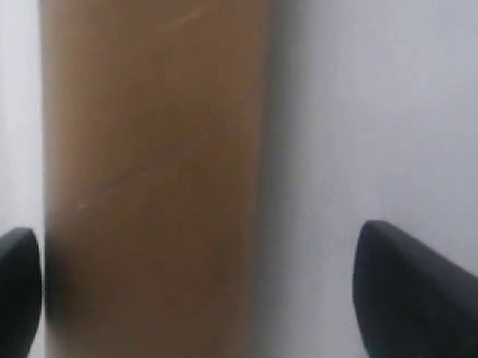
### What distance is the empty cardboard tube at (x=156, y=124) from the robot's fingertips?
The fingertips are 4.0 cm from the empty cardboard tube at (x=156, y=124).

